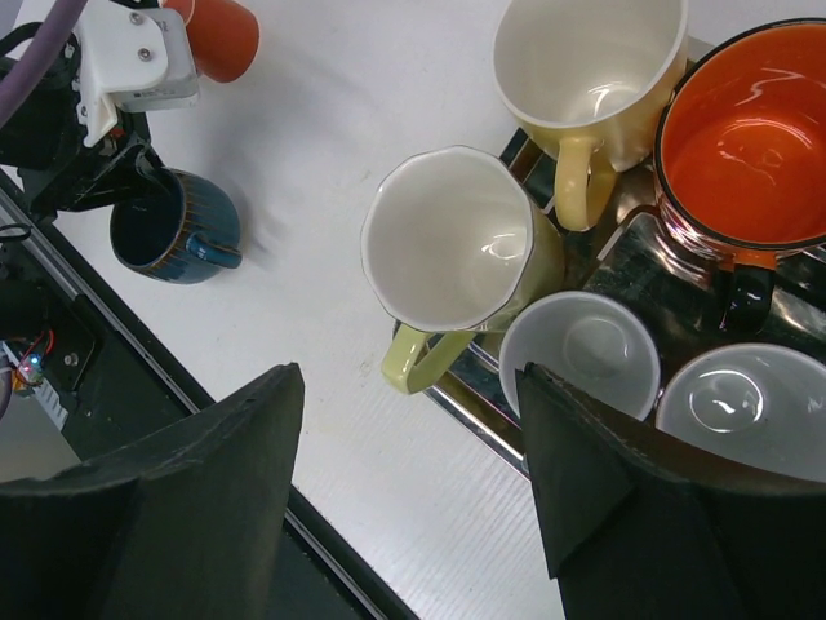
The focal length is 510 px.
Suppose a hand presses on the camera-view right side of the blue mug and shoves it sideways; will the blue mug go toward the gripper or away from the gripper?
=> Away from the gripper
In standard image coordinates, is the x value of the blue mug less than half the image width?
=> Yes
